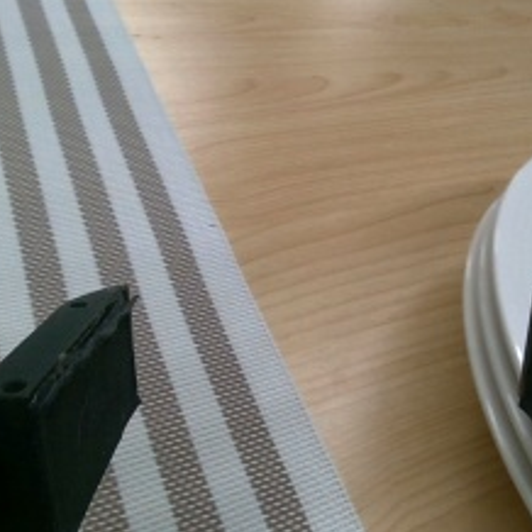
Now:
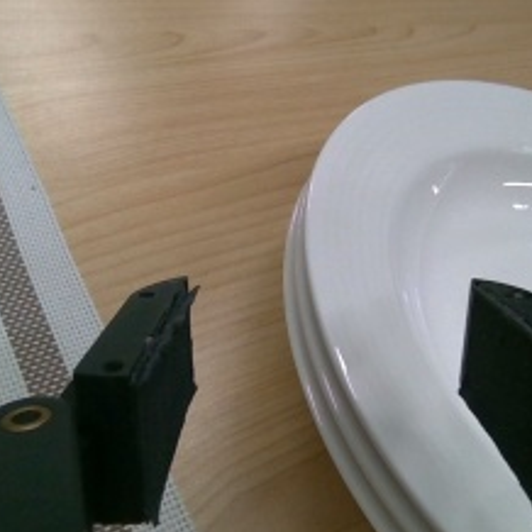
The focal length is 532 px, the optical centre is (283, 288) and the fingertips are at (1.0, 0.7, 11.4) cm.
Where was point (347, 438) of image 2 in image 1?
out of view
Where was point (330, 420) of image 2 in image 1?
[519, 453]
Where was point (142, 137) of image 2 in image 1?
[300, 179]
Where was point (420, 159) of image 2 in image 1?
out of view
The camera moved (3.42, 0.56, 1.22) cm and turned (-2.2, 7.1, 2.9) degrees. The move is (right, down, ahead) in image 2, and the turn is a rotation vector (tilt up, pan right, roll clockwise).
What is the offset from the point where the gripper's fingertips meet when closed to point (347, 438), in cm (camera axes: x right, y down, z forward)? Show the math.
Match in image 1: out of view, so can't triangulate
Depth ≈ 11.8 cm
Right of the camera = (x − centre x) × depth / focal length = (347 − 283) × 11.8 / 532 = 1.4 cm
Down from the camera = (y − centre y) × depth / focal length = (438 − 288) × 11.8 / 532 = 3.3 cm
Offset = (right, down, depth) − fingertips = (1.4, 3.3, 11.8) − (1.0, 0.7, 11.4) = (0.4, 2.6, 0.4) cm
Between the fingers? no
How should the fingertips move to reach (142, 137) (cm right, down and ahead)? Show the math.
Match in image 1: (300, 179)
Lens distortion: small
With the camera's turn undone = (300, 179) rotated by (2.2, -7.1, -2.9) degrees = (228, 158)
Shift in x = 228 − 142 = 86 px
Pixels from centre = 228 − 283 = -55 px
Depth = (focal length × move right − pixels from centre × move ahead) / shift = (532 × 3.42 − (-55) × 1.22) / 86 = (1819.44 − (-67.1)) / 86 = 1886.54 / 86 = 21.9 cm
Right of the camera = (x − centre x) × depth / focal length = (142 − 283) × 21.9 / 532 = -5.8 cm
Down from the camera = (y − centre y) × depth / focal length = (137 − 288) × 21.9 / 532 = -6.2 cm
Offset = (right, down, depth) − fingertips = (-5.8, -6.2, 21.9) − (1.0, 0.7, 11.4) = (-6.8, -6.9, 10.5) cm
Between the fingers? no
